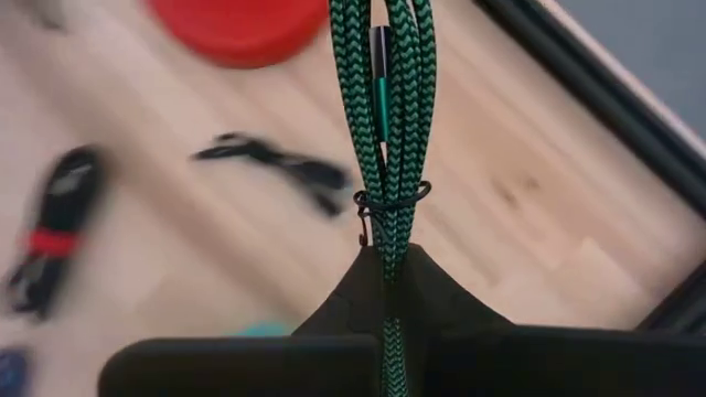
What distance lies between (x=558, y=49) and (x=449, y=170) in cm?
11.1

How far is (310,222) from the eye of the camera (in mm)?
263

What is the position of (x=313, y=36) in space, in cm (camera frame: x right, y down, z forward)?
(-2.6, -11.6, 25.3)

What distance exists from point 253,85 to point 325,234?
12.3cm

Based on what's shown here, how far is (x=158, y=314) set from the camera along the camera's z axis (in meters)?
0.267

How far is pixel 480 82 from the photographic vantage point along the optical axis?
0.259 meters

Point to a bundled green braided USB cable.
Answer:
[384, 121]

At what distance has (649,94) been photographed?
248mm

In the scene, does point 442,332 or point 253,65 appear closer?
point 442,332

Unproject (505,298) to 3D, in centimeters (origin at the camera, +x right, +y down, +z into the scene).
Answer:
(11.2, 7.0, 25.7)

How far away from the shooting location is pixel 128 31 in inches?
10.62

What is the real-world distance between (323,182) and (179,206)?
112 mm

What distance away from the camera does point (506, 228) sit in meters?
0.258

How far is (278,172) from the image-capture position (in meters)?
0.264

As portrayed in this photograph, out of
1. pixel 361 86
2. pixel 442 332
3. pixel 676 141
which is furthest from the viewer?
pixel 676 141

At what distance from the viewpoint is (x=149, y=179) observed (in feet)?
0.879

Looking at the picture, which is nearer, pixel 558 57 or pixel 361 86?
pixel 361 86

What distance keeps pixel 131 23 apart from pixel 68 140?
0.332ft
